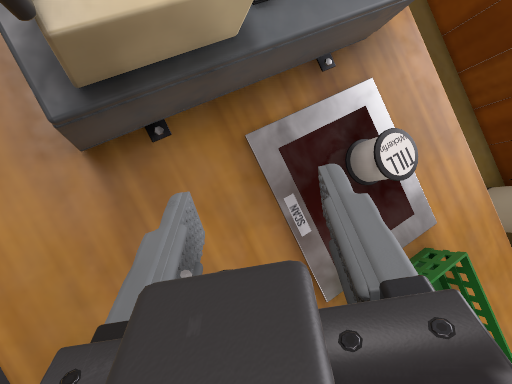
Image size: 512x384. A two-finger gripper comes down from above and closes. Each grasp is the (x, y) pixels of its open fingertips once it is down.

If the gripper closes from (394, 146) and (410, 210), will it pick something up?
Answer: No

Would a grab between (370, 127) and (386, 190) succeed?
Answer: Yes

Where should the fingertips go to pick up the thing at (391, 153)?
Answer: [[370, 126], [386, 191]]

